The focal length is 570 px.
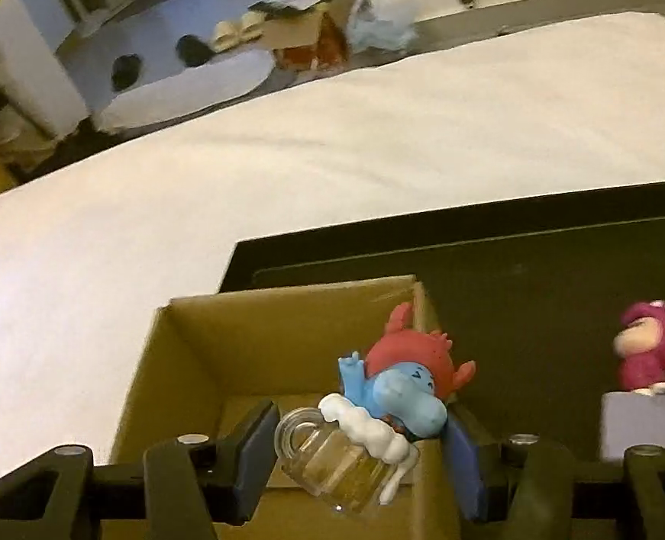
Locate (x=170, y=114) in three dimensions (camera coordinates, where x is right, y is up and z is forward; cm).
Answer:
(-46.0, 44.1, 153.3)

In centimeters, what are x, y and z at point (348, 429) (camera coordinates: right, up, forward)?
(0.3, -3.5, 12.1)

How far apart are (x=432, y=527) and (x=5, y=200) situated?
2.339 ft

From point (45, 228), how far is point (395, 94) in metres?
0.415

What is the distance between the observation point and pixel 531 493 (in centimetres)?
7.2

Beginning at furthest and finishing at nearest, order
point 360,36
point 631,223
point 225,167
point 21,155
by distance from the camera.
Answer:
point 21,155, point 360,36, point 225,167, point 631,223

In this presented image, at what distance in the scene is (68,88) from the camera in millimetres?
1669

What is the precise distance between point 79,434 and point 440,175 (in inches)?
13.53

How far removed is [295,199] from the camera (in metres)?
0.477

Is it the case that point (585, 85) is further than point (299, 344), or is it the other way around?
point (585, 85)

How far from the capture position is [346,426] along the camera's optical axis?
121 millimetres

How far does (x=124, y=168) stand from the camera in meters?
0.611

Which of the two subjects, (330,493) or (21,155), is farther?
(21,155)

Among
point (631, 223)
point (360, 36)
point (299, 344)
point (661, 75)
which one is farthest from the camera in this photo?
point (360, 36)

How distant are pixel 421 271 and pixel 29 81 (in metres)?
1.581

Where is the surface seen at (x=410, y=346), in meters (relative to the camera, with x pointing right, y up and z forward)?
(0.018, -0.018, 0.132)

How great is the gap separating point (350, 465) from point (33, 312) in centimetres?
49.3

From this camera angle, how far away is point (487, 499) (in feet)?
0.284

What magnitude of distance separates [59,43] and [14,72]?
1.168m

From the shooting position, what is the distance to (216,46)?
172.2cm

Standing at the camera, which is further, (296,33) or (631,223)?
(296,33)

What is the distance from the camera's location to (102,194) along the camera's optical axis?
59.5 centimetres

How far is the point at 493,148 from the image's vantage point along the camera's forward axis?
1.427 ft
